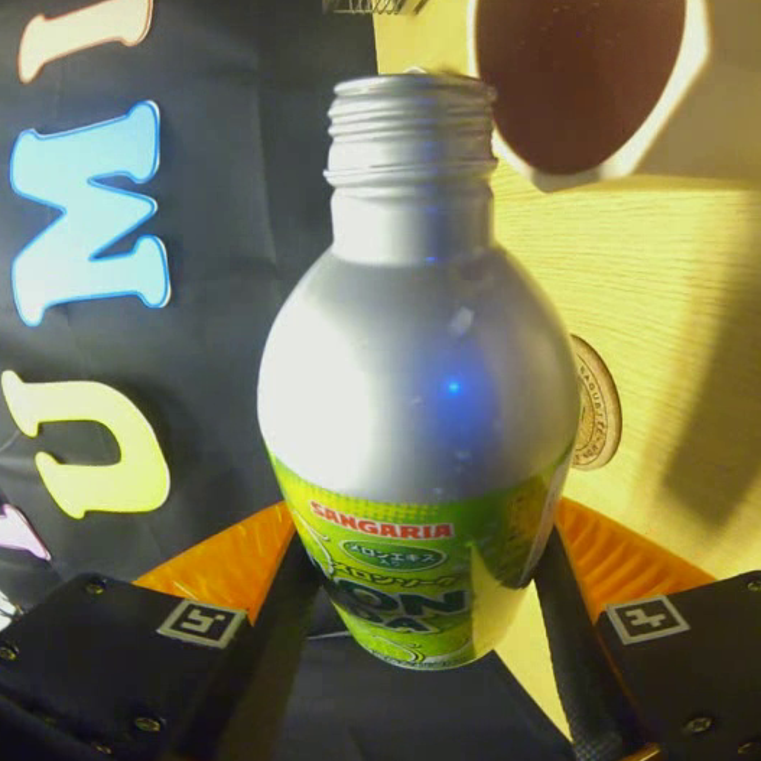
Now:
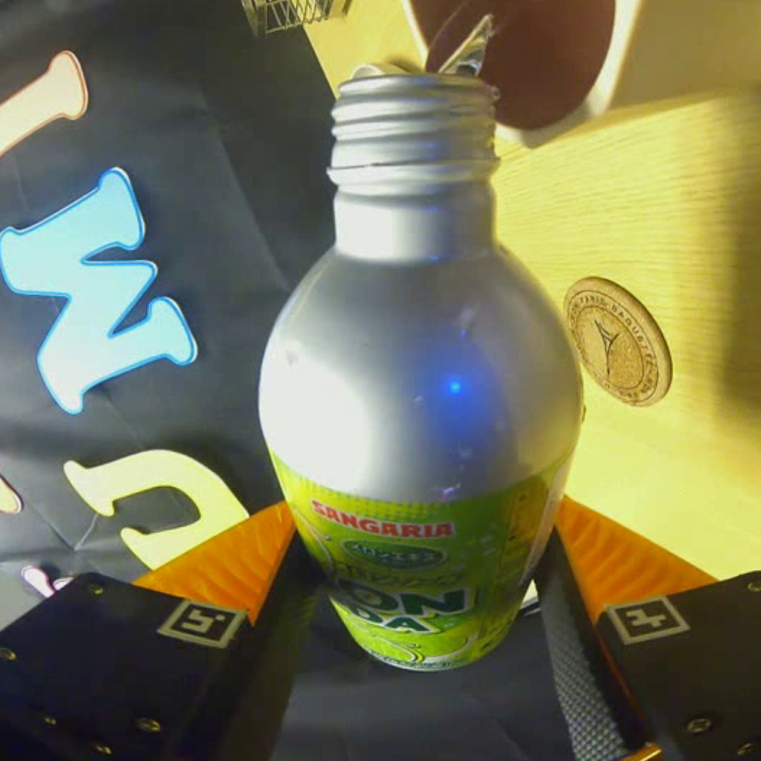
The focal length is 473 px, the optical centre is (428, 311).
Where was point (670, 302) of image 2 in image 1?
[637, 378]
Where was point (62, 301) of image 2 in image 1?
[57, 213]
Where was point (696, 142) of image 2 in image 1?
[712, 229]
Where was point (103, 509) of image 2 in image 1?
[27, 427]
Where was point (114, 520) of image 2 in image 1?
[34, 442]
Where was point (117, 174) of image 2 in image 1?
[150, 107]
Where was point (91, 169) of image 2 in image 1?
[127, 97]
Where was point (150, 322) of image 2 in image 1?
[133, 257]
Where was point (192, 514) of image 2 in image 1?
[113, 455]
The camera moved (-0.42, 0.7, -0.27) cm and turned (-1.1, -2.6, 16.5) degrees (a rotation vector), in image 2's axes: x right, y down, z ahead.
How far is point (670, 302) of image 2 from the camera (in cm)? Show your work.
Same point in image 1: (637, 378)
Lens distortion: too large to triangulate
Estimated depth ≈ 25.6 cm
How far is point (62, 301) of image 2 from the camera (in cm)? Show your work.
Same point in image 1: (57, 213)
Lens distortion: too large to triangulate
Estimated depth ≈ 58.4 cm
